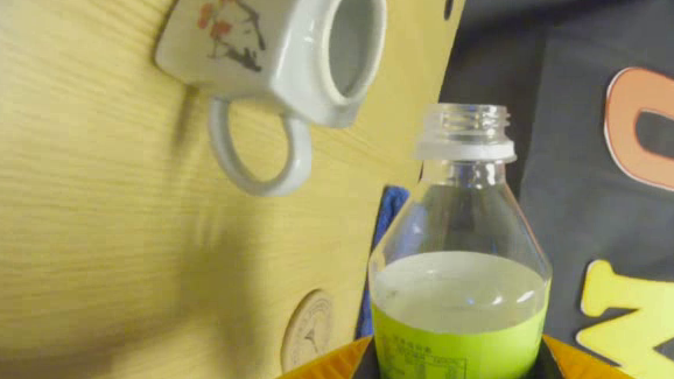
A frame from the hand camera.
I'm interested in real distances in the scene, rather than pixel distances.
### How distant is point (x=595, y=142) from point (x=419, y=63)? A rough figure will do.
My estimate is 41 centimetres.

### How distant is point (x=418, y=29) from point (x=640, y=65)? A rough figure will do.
My estimate is 59 centimetres.

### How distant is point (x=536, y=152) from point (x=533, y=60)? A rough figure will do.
My estimate is 24 centimetres.

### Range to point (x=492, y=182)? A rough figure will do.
Its depth is about 11 centimetres.

